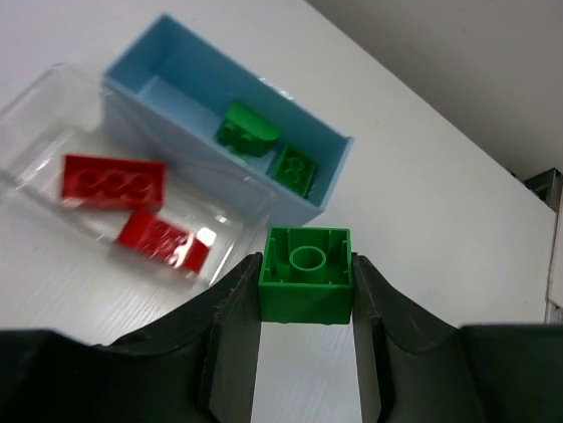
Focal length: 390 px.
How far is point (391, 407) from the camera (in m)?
0.061
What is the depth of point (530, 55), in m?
0.453
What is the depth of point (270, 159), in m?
0.354
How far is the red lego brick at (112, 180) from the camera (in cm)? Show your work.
Actual size ≈ 3.5 cm
Edges: (111, 208), (114, 159)
Apparent size = √((114 - 111)² + (208 - 159)²) = 49 px
Depth = focal length × actual size / apparent size = 390 × 3.5 / 49 = 27.9 cm
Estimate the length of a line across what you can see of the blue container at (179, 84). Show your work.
Actual size ≈ 16.7 cm
Edges: (122, 57), (329, 196)
Apparent size = √((329 - 122)² + (196 - 57)²) = 249 px
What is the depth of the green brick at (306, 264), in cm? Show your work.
Actual size ≈ 3.6 cm
Edges: (305, 321), (307, 228)
Apparent size = √((307 - 305)² + (321 - 228)²) = 93 px
Depth = focal length × actual size / apparent size = 390 × 3.6 / 93 = 15.1 cm
